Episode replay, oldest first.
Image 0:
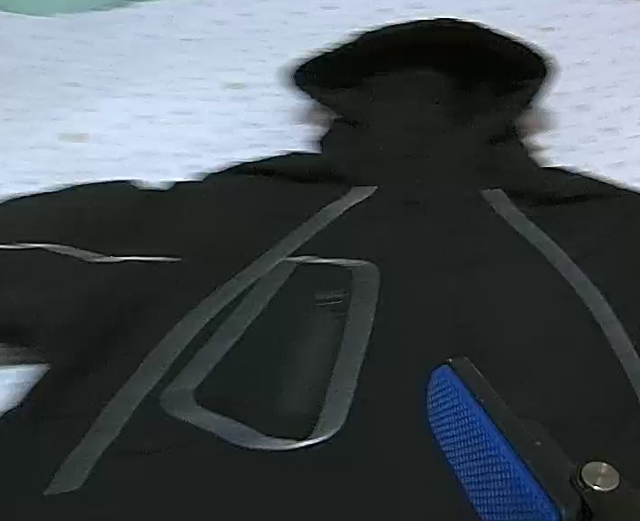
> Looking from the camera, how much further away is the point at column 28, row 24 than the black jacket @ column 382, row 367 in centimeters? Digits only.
60.6
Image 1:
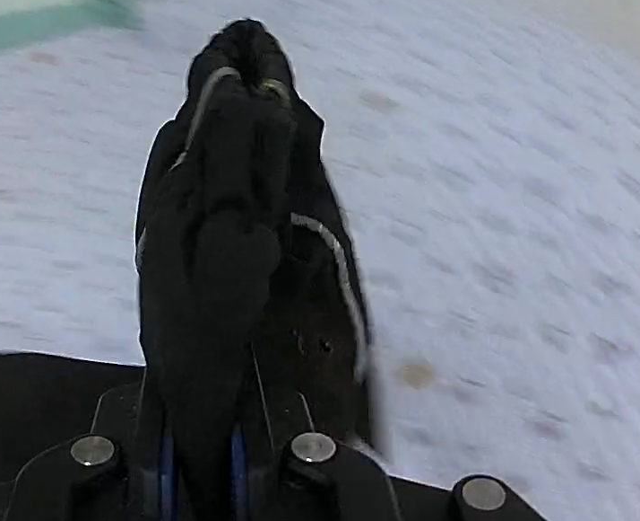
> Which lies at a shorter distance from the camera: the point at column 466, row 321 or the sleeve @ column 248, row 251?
sleeve @ column 248, row 251
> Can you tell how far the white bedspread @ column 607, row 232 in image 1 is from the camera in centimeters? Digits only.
31.9
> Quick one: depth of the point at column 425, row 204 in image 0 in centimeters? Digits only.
49.8
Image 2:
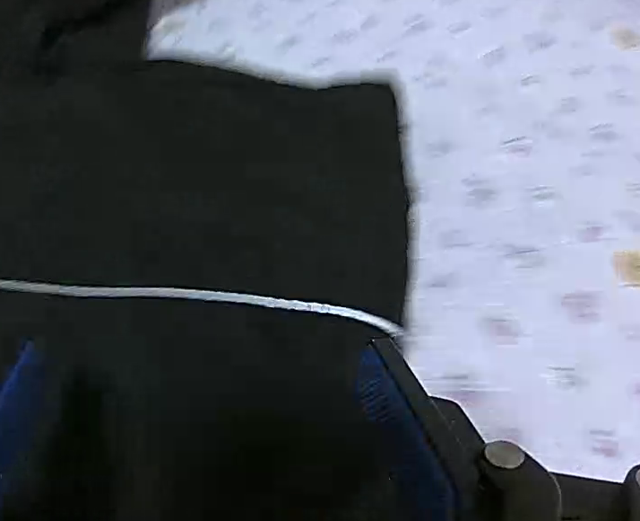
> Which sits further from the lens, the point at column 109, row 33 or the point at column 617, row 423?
point at column 109, row 33
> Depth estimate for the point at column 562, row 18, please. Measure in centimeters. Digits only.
35.2
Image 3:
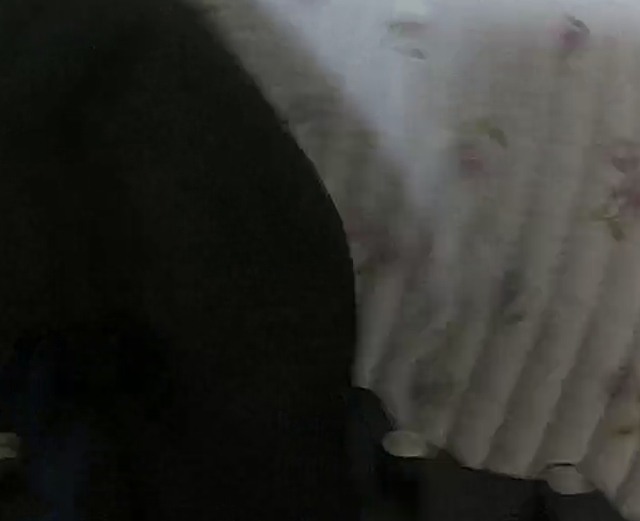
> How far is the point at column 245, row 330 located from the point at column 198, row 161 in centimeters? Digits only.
3.4
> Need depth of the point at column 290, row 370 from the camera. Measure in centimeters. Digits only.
10.0
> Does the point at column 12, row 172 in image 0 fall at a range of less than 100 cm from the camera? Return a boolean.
True
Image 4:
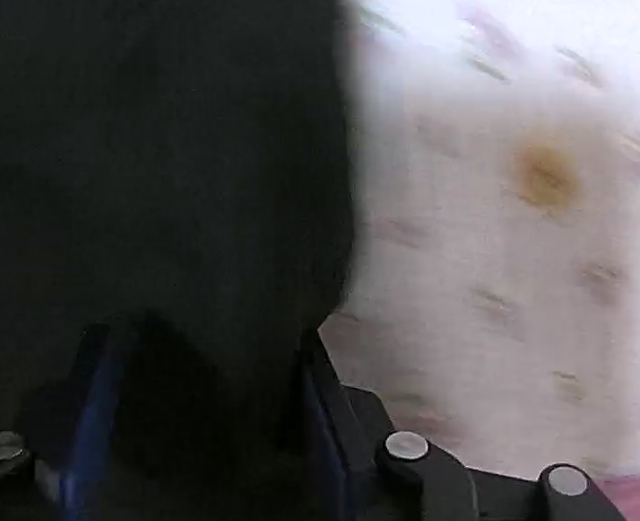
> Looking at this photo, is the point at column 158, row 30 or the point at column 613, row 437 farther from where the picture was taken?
point at column 613, row 437
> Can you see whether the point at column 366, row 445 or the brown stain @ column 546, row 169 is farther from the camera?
brown stain @ column 546, row 169
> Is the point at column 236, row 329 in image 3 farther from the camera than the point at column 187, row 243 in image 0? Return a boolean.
False
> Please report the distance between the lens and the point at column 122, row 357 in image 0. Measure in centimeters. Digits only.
36.9
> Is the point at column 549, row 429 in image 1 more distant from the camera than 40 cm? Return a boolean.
False
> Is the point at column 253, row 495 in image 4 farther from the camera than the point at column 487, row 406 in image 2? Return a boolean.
False
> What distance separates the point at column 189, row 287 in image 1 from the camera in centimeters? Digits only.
8.8
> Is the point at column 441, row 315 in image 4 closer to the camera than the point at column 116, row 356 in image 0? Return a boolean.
True
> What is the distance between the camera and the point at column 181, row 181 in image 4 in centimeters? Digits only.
12.0
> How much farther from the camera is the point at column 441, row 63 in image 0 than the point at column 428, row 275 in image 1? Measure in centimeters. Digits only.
24.3
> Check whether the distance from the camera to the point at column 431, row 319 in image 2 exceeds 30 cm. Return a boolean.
False
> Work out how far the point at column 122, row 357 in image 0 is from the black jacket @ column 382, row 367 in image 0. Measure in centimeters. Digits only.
18.0
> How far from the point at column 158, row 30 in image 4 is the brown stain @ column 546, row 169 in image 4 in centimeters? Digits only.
10.9
